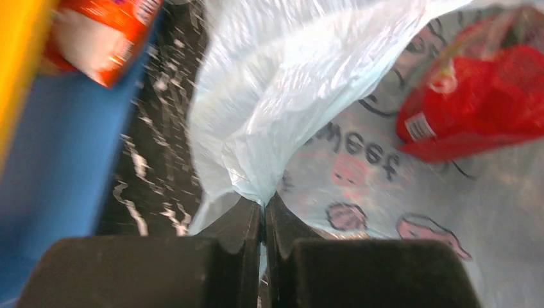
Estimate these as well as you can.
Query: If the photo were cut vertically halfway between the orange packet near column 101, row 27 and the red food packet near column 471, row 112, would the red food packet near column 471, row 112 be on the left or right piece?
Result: right
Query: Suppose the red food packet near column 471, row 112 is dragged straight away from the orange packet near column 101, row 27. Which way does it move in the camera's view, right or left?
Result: right
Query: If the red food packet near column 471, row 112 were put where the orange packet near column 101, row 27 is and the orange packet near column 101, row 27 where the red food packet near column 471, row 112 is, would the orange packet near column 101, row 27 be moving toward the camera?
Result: yes
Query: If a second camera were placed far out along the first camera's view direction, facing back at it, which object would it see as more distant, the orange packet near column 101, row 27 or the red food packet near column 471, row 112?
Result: the red food packet
